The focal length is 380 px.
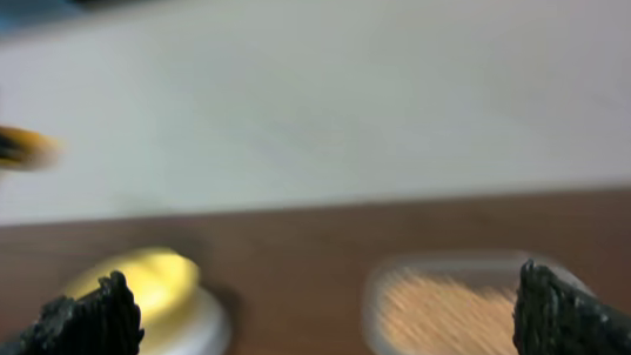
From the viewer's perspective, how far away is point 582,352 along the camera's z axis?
75 millimetres

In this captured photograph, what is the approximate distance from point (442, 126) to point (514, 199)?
15.1 cm

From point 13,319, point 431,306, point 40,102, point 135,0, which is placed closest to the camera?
point 431,306

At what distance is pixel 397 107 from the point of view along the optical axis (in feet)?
1.919

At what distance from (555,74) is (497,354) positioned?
1.421ft

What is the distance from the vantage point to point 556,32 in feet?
1.678

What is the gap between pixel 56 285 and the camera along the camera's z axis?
569 millimetres

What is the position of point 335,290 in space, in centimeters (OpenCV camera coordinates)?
(2.3, 13.1, 44.2)

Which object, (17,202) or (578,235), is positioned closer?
(578,235)

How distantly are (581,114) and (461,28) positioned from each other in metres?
0.214

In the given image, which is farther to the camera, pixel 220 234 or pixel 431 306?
pixel 220 234

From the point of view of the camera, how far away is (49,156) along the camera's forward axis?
0.736 m

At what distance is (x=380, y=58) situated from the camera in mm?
563

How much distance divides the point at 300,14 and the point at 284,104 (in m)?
0.136

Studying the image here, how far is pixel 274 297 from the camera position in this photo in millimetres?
450

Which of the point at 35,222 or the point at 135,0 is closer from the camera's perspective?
the point at 135,0

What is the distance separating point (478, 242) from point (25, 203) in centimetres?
87.2

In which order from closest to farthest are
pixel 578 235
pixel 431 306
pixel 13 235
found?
pixel 431 306, pixel 578 235, pixel 13 235

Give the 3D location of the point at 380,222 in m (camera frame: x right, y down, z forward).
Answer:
(0.096, 0.067, 0.570)

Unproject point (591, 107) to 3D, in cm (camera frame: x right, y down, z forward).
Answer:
(39.4, -10.0, 53.7)

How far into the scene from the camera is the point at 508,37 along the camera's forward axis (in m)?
0.524

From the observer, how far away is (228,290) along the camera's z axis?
479 millimetres

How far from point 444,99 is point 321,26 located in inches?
8.39
